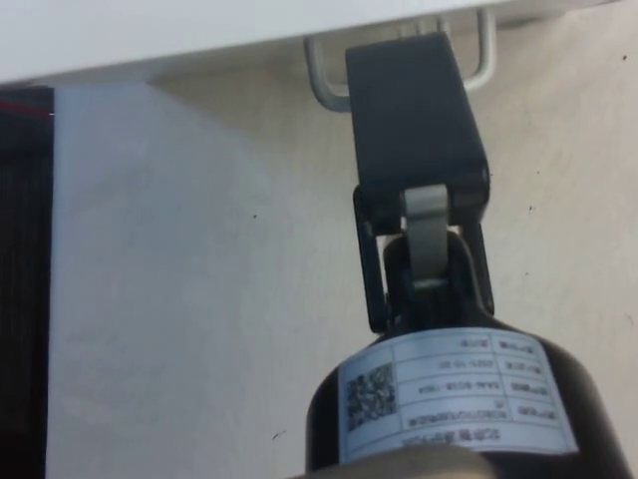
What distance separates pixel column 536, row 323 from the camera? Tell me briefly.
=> From the viewpoint of this photo, pixel column 536, row 323 is 0.567 m away.
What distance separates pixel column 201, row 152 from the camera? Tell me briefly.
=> From the viewpoint of this photo, pixel column 201, row 152 is 0.523 m away.
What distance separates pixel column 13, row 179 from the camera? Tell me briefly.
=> From the viewpoint of this photo, pixel column 13, row 179 is 1.306 m away.
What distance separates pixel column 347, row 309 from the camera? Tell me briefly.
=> From the viewpoint of this photo, pixel column 347, row 309 is 0.564 m away.
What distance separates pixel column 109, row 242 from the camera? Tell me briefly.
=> From the viewpoint of this photo, pixel column 109, row 242 is 0.547 m away.
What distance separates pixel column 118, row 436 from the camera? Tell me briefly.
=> From the viewpoint of this photo, pixel column 118, row 436 is 0.602 m away.
